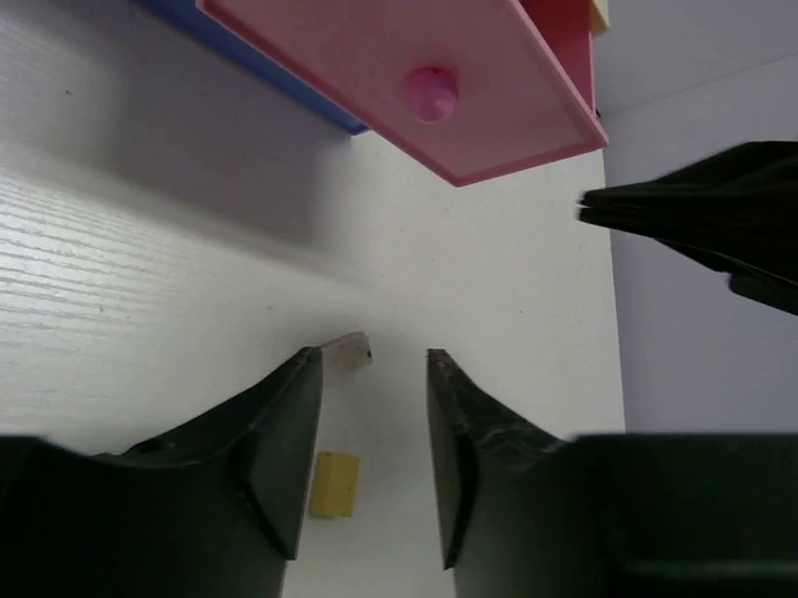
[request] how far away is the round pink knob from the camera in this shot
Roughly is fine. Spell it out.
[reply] Seventeen centimetres
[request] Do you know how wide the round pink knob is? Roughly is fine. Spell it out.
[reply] Two centimetres
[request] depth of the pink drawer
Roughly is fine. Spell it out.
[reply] Sixteen centimetres
